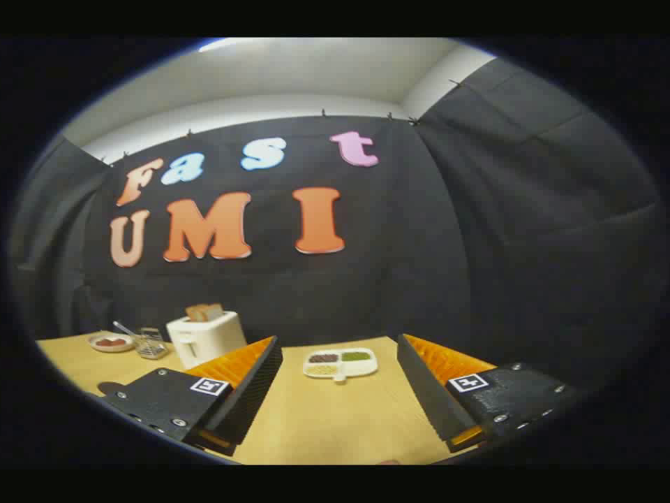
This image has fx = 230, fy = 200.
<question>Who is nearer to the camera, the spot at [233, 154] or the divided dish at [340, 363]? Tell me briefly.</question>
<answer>The divided dish at [340, 363], it seems.</answer>
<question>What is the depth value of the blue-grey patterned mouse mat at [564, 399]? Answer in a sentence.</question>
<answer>I can't see the blue-grey patterned mouse mat here.</answer>
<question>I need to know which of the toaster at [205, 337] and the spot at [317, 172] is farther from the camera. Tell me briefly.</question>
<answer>the spot at [317, 172]</answer>
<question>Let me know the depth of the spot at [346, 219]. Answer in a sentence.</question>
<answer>I'd say 82.2 cm.</answer>
